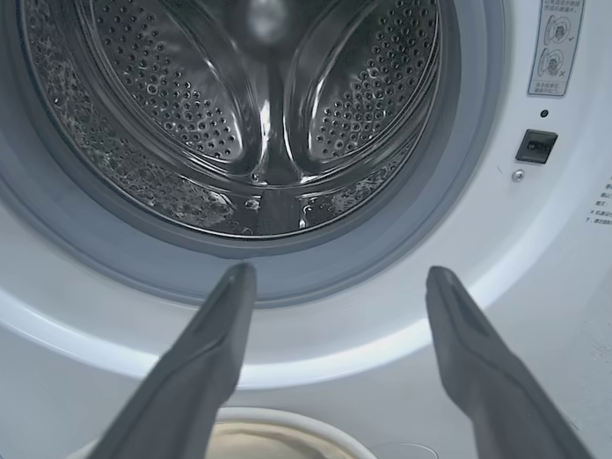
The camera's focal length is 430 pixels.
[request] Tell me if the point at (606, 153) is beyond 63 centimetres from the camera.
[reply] No
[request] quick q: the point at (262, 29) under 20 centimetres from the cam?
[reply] No
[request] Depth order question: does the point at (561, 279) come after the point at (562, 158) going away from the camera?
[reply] Yes
